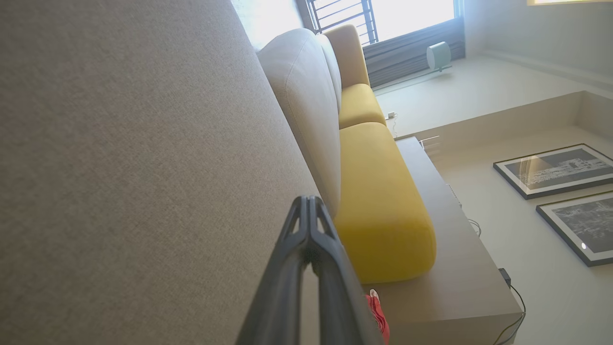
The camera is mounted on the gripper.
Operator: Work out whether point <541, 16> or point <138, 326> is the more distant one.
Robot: Depth comparison of point <541, 16> and point <138, 326>: the farther is point <541, 16>.
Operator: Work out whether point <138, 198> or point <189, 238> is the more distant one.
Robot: Depth comparison of point <138, 198> and point <189, 238>: the farther is point <189, 238>.
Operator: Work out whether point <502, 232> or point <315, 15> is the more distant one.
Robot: Depth comparison of point <502, 232> and point <315, 15>: the farther is point <315, 15>.
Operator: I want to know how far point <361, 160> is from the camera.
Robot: Looking through the camera, point <361, 160> is about 1.3 m away.
